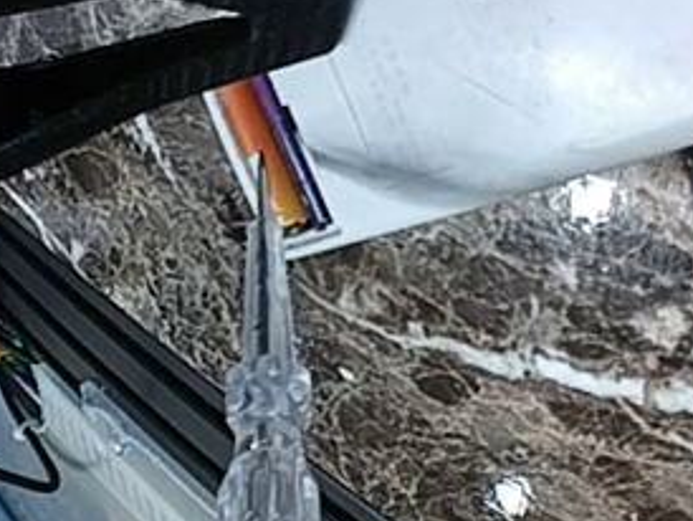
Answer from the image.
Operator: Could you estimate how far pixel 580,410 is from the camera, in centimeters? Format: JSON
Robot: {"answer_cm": 16.1}
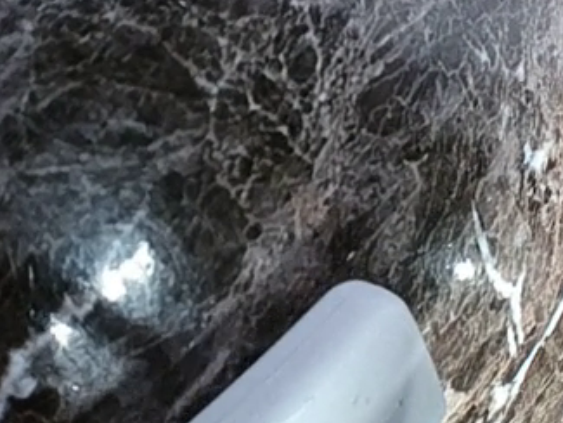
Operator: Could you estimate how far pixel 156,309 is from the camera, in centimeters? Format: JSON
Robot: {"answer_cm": 10.4}
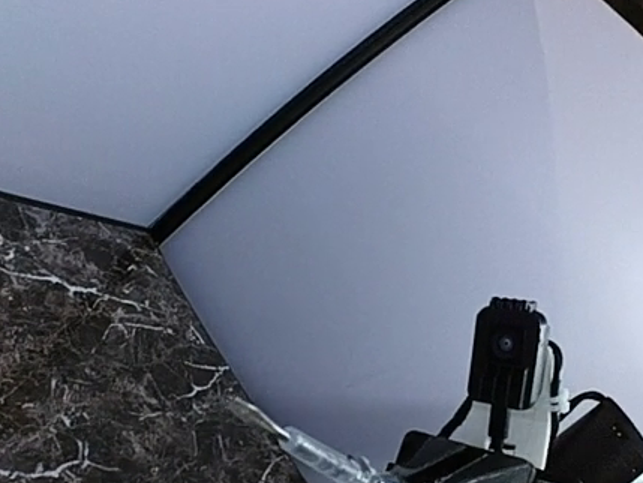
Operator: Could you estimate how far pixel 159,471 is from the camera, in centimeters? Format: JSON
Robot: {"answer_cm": 52.9}
